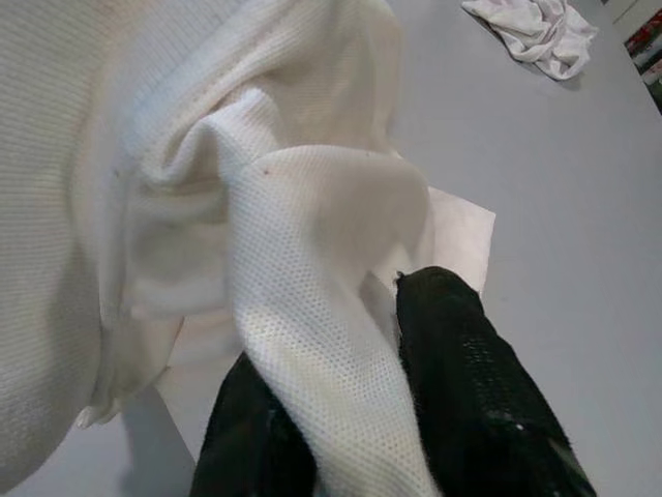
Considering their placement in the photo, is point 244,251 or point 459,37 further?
point 459,37

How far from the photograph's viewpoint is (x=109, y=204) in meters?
0.087

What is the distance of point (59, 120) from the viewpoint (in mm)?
75

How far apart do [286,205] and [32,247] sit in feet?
0.191

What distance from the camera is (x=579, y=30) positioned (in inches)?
22.66

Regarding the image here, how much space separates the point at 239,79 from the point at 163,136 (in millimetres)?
17

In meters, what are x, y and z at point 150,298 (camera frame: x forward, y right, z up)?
(0.111, -0.048, -0.015)

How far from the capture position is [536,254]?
0.348 m

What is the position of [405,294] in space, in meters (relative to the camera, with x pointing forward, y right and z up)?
(0.080, 0.014, -0.010)

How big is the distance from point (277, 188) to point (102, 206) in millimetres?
47

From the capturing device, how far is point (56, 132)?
0.076 metres

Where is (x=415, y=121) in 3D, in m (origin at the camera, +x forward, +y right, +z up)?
(0.376, 0.076, 0.111)

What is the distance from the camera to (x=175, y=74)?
0.241 ft

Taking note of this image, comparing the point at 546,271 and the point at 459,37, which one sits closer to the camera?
the point at 546,271

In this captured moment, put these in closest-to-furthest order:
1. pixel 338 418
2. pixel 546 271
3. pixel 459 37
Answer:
pixel 338 418 < pixel 546 271 < pixel 459 37

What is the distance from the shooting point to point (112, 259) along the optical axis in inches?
3.79

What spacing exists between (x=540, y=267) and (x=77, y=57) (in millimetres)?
349

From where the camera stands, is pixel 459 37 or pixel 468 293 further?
pixel 459 37

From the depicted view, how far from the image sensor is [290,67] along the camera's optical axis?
0.081 metres

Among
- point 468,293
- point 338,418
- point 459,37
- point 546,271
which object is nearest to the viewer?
point 338,418

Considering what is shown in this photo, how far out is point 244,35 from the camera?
7.1 centimetres

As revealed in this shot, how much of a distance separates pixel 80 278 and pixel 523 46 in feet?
1.997
